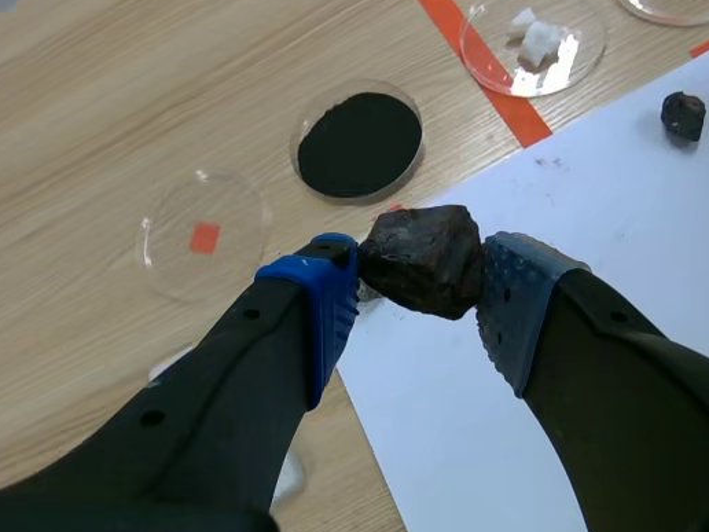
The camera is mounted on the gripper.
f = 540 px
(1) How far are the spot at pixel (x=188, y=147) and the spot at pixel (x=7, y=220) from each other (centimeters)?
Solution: Around 15.6 cm.
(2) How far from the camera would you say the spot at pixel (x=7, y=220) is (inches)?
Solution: Roughly 16.5 in from the viewpoint.
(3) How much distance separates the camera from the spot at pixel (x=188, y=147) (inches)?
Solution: About 15.6 in from the camera.
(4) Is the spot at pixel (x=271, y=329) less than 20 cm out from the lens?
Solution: Yes.
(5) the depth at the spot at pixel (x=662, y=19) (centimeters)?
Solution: 33.3 cm or so.
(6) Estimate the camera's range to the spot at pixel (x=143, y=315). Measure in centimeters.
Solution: Roughly 35.8 cm from the viewpoint.
